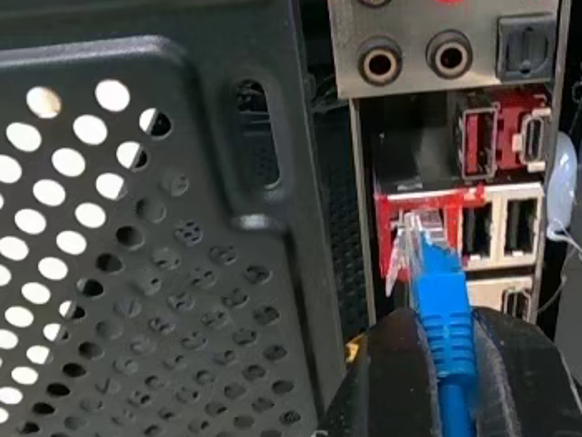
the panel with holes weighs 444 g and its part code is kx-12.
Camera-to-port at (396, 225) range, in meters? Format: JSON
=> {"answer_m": 0.131}
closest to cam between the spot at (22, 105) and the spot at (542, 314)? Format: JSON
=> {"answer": "spot at (22, 105)"}
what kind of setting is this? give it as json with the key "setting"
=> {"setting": "the back of a computer, by its connection panel"}
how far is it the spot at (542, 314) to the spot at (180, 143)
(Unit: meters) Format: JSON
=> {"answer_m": 0.089}
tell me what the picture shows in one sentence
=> a dark gripper is holding a blue cable with a clear plug up to a red-framed port, with a black panel full of holes on the left.
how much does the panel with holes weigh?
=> it weighs 444 g.
